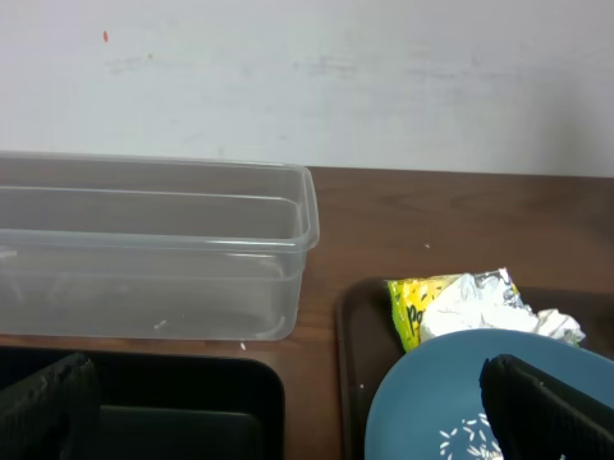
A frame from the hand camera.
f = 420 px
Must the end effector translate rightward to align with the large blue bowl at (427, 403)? Yes.
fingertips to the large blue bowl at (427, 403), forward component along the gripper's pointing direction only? 11.3 centimeters.
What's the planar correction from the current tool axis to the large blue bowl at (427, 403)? Right: 8.7 centimeters, down: 13.7 centimeters.
